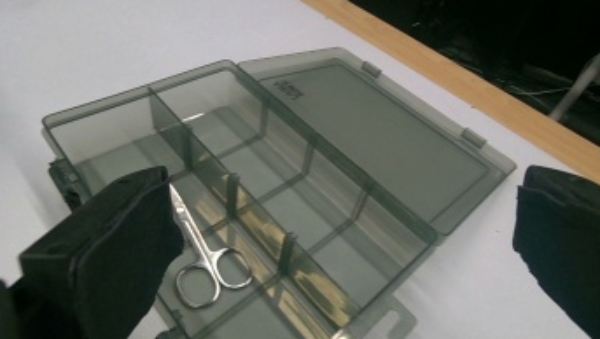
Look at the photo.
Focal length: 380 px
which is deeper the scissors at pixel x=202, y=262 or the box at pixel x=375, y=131 box
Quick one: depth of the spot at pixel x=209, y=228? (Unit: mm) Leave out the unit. 234
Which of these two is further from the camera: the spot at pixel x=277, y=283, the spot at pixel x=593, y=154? spot at pixel x=593, y=154
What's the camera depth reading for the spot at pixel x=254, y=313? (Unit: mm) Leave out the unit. 204
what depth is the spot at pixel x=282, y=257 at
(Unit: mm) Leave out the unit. 207
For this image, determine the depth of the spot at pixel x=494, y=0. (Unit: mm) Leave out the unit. 1596
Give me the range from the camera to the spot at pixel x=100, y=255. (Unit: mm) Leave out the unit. 62
